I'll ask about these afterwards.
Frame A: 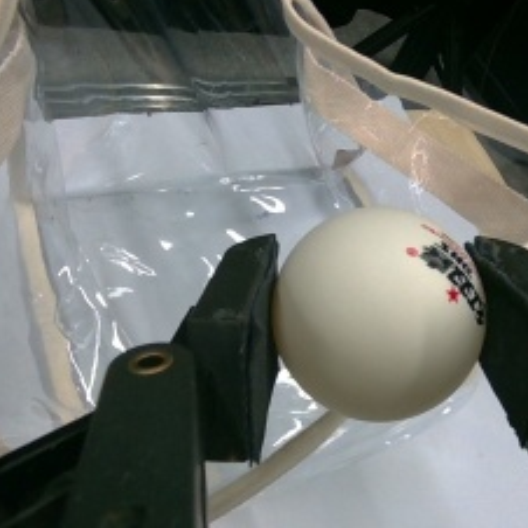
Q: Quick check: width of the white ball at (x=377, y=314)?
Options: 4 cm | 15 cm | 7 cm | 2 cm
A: 4 cm
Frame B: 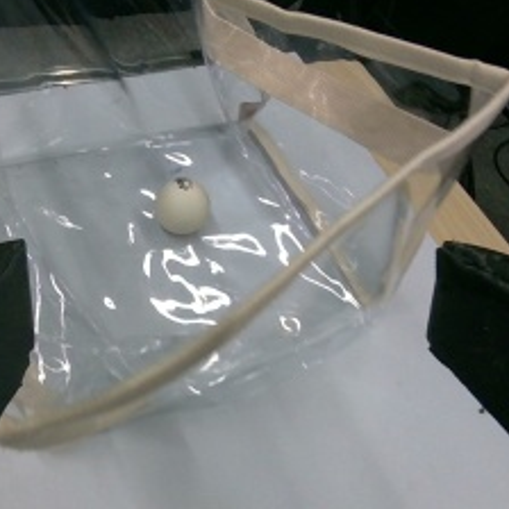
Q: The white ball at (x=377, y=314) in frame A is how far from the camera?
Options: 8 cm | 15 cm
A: 8 cm
